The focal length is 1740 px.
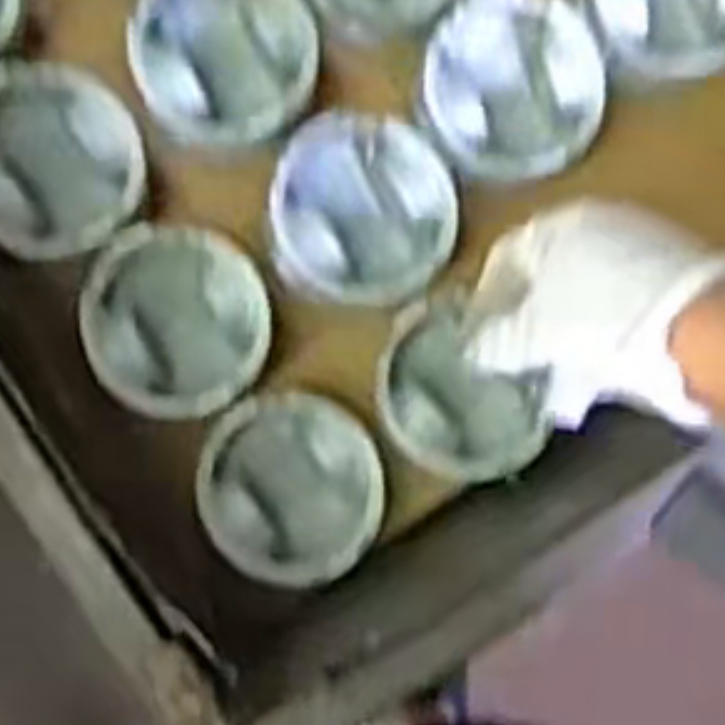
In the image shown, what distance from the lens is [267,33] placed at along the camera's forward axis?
2.800 ft

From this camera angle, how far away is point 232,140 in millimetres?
854

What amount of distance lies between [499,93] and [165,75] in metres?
0.169

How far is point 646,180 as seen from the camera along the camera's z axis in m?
0.975

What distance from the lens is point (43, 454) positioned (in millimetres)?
683

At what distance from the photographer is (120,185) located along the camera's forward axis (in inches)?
33.89

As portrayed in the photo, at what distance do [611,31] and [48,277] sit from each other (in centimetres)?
31.3

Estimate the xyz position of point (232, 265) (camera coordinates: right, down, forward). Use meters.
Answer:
(-0.063, -0.048, 0.868)

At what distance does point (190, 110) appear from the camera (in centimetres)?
86.3

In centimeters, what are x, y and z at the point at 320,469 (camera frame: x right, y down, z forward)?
(-2.1, 5.5, 89.3)

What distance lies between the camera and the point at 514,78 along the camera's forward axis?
92.5 centimetres

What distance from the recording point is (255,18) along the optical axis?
85.9 centimetres

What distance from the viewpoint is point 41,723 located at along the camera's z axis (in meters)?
1.394

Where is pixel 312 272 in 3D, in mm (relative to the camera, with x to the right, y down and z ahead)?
(-24, -44, 869)
